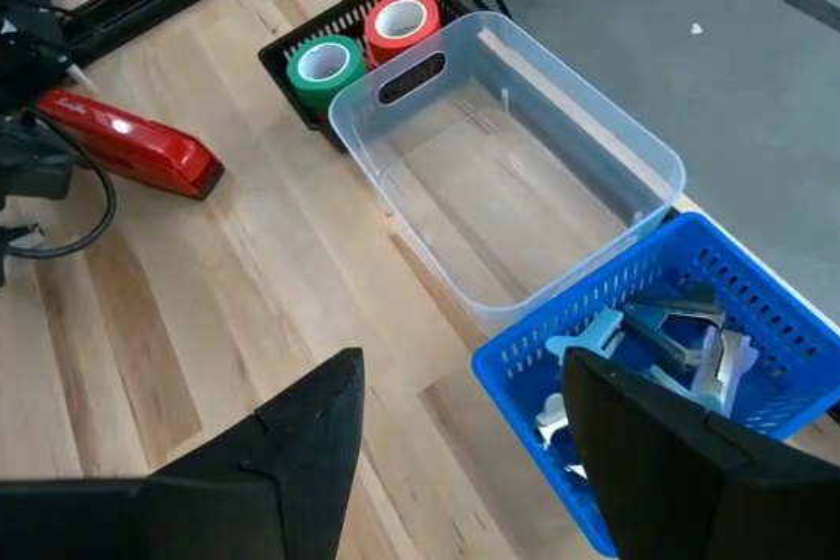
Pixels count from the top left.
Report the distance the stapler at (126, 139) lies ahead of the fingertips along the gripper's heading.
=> Around 32.6 centimeters forward.
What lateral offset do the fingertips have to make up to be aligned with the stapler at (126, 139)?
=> Roughly 25.5 centimeters left for the stapler at (126, 139).
